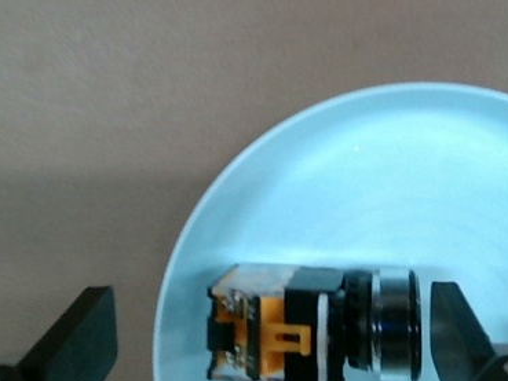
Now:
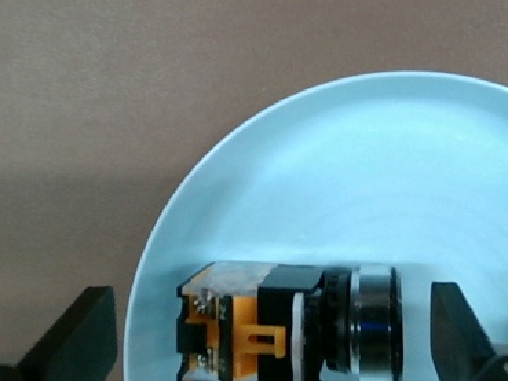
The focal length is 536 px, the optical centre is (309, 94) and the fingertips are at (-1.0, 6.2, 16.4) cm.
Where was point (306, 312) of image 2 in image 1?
[330, 312]
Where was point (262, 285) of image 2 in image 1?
[288, 286]
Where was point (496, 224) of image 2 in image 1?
out of view
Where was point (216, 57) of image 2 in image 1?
[241, 67]
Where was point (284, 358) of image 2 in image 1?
[309, 355]
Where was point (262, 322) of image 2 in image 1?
[288, 321]
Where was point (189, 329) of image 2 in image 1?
[219, 327]
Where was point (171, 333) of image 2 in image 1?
[201, 331]
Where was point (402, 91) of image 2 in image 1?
[420, 102]
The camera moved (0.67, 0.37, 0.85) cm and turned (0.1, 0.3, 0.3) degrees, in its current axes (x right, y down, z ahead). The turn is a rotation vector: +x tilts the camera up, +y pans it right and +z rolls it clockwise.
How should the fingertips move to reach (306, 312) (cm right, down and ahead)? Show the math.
Match in image 1: (330, 312)
Lens distortion: small
Without the rotation = (330, 312) rotated by (-0.1, -0.3, -0.3) degrees = (328, 313)
Parallax in x = 328 - 306 = 22 px
Pixels from centre = 328 - 309 = 19 px
Depth = (focal length · move right - pixels from centre · move ahead) / parallax = (536 · 0.67 - 19 · 0.85) / 22 = (359.12 - 16.15) / 22 = 342.97 / 22 = 15.6 cm
Right of the camera = (x - centre x) · depth / focal length = (306 - 309) · 15.6 / 536 = -0.1 cm
Down from the camera = (y - centre y) · depth / focal length = (312 - 94) · 15.6 / 536 = 6.3 cm
Offset = (right, down, depth) - fingertips = (-0.1, 6.3, 15.6) - (-1.0, 6.2, 16.4) = (0.9, 0.1, -0.8) cm
Between the fingers? yes
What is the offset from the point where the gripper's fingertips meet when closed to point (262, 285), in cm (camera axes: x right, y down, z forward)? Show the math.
Match in image 1: (288, 286)
Lens distortion: small
Without the rotation = (288, 286) rotated by (-0.1, -0.3, -0.3) degrees = (286, 287)
Parallax in x = 286 - 262 = 24 px
Pixels from centre = 286 - 309 = -23 px
Depth = (focal length · move right - pixels from centre · move ahead) / parallax = (536 · 0.67 - (-23) · 0.85) / 24 = (359.12 - (-19.55)) / 24 = 378.67 / 24 = 15.8 cm
Right of the camera = (x - centre x) · depth / focal length = (262 - 309) · 15.8 / 536 = -1.4 cm
Down from the camera = (y - centre y) · depth / focal length = (285 - 94) · 15.8 / 536 = 5.6 cm
Offset = (right, down, depth) - fingertips = (-1.4, 5.6, 15.8) - (-1.0, 6.2, 16.4) = (-0.4, -0.6, -0.6) cm
Between the fingers? yes
